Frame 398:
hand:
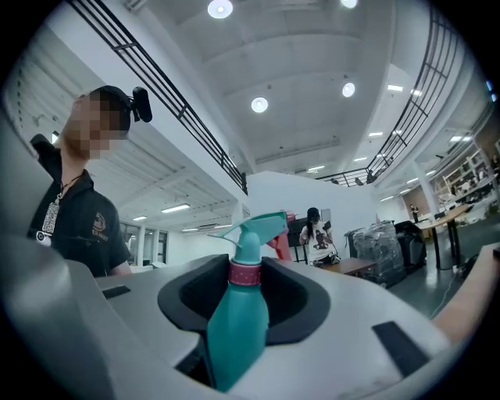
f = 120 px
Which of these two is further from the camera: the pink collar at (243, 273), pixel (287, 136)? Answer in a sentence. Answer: It's pixel (287, 136).
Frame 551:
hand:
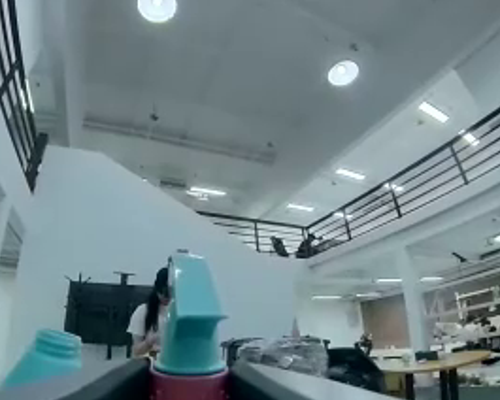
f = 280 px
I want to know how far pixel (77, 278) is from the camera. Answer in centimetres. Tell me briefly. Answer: 258 cm.
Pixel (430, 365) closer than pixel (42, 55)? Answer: Yes
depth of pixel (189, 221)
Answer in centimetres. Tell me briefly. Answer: Close to 365 cm.
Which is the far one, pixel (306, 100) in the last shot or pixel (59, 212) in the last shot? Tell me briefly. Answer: Looks like pixel (306, 100) in the last shot.
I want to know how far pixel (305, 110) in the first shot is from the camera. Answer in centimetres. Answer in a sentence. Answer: It's roughly 372 cm from the lens.
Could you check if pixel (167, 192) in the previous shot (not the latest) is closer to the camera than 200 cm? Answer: No
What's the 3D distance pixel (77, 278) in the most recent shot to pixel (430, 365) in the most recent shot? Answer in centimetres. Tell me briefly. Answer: approx 333 cm
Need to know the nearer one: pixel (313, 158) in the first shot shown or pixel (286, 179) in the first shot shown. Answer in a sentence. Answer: Pretty sure it's pixel (286, 179) in the first shot shown.
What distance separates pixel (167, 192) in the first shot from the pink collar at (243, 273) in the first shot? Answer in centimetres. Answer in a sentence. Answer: That's roughly 328 cm.
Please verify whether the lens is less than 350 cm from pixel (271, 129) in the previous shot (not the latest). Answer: No
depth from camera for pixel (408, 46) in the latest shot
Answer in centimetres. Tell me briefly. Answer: Roughly 452 cm.
